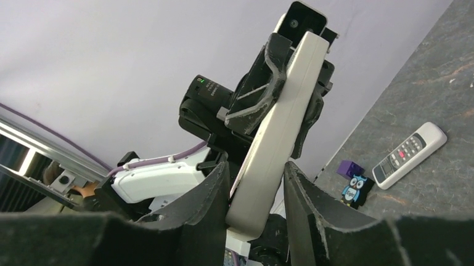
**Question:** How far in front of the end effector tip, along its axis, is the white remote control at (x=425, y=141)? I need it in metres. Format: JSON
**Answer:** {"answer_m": 0.180}

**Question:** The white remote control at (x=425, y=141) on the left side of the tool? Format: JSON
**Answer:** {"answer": false}

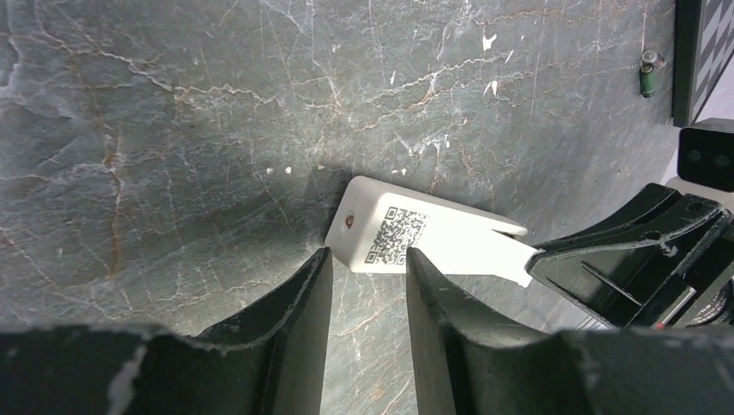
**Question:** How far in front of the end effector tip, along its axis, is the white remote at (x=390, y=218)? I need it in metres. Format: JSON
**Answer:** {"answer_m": 0.010}

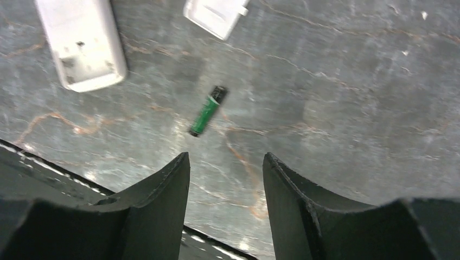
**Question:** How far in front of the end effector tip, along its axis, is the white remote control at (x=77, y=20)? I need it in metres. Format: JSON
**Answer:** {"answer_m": 0.093}

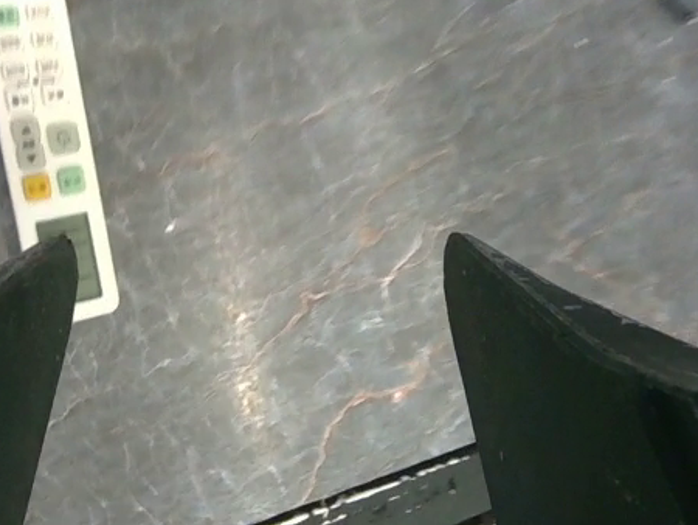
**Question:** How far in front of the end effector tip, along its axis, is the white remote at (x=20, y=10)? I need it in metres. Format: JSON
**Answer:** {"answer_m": 0.139}

